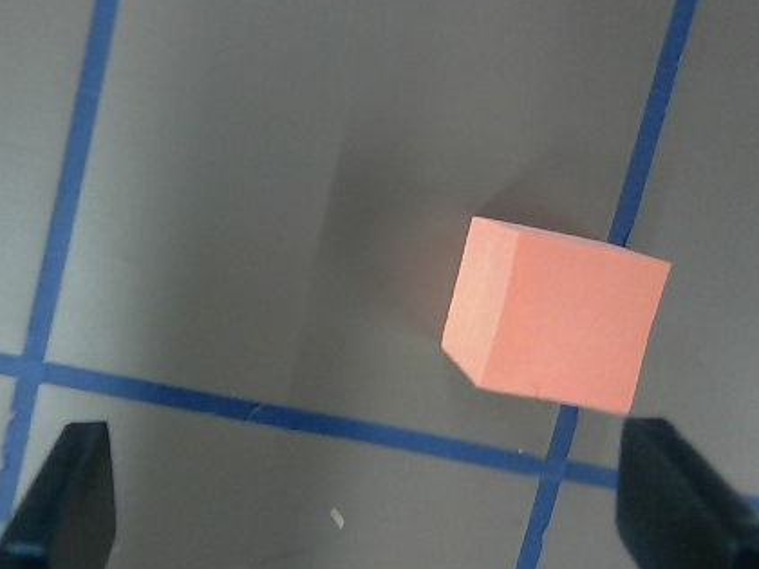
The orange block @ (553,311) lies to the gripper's right.
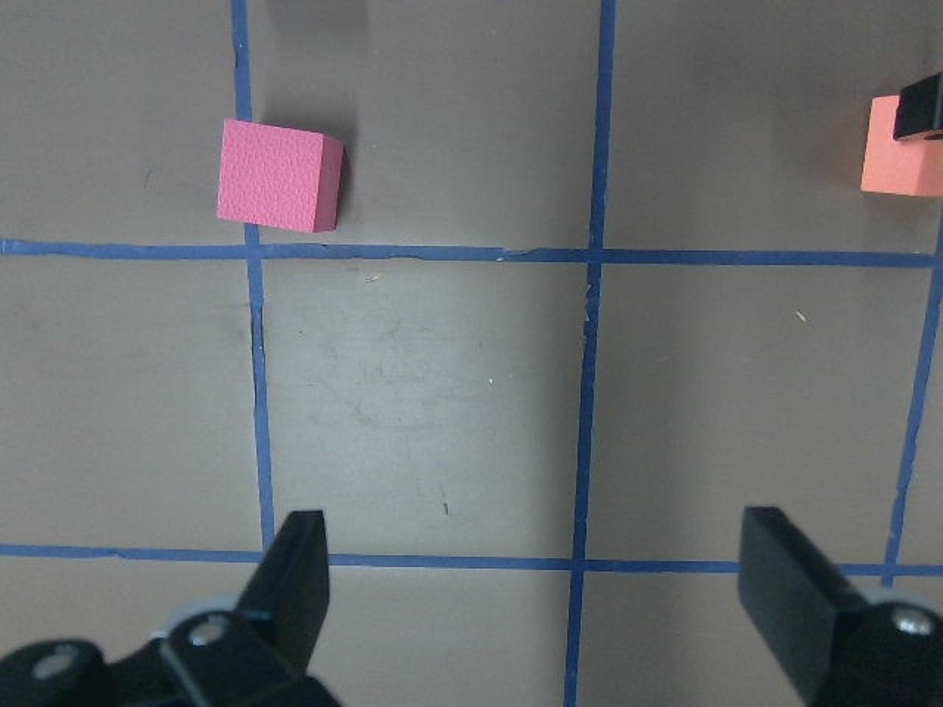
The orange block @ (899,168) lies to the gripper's right.
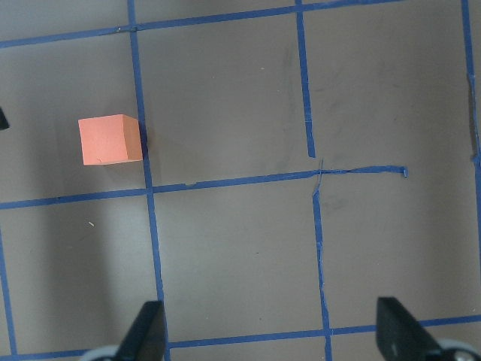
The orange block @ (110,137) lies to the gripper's left.
